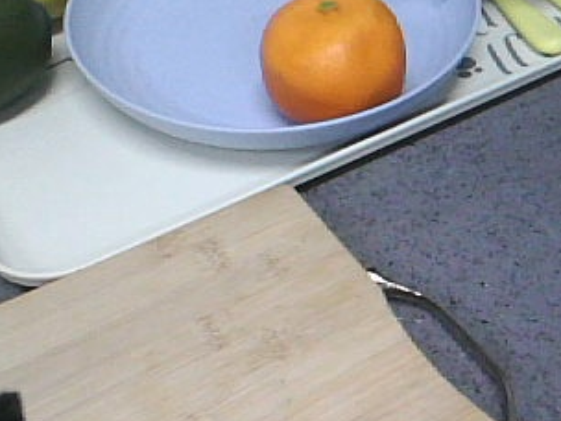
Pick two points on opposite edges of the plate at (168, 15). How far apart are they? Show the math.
Physical size ≈ 21.9 cm
Edge pixels: (65, 24), (477, 24)
Size in pixels = 477 - 65 = 412 px
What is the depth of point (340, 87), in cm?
42.8
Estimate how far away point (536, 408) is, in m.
0.36
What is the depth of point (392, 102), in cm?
43.8
